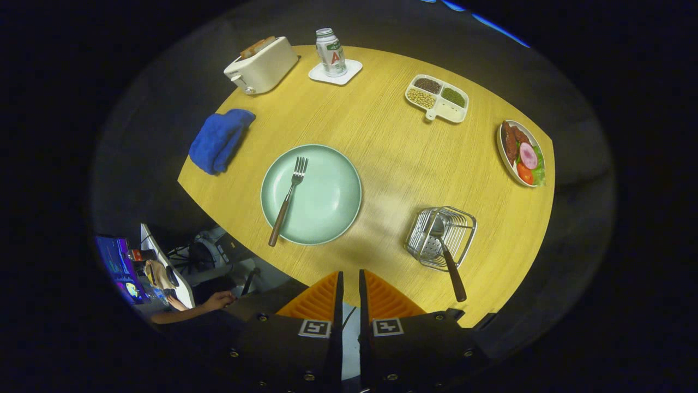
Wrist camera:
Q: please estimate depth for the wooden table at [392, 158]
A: ~34.7 cm
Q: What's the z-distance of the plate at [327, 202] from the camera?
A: ~34.4 cm
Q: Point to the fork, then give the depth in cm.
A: [289, 199], 33.1 cm
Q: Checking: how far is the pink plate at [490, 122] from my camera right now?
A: no pink plate in this image
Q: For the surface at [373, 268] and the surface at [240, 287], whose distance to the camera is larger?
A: the surface at [240, 287]
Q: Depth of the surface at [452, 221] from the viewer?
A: ~31.5 cm
